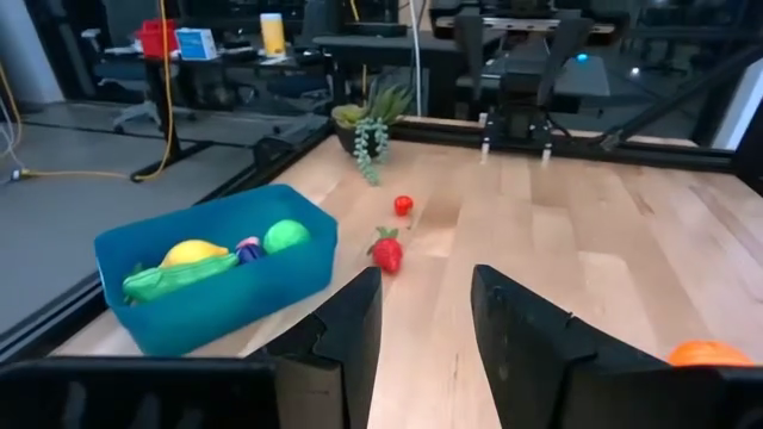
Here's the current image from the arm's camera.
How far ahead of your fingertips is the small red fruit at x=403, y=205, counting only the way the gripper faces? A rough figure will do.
About 37 cm.

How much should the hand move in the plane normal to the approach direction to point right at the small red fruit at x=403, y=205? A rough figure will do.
Right by 1 cm; down by 10 cm.

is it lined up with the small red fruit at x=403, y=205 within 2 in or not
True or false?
False.

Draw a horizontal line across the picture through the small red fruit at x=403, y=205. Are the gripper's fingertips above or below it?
Below.

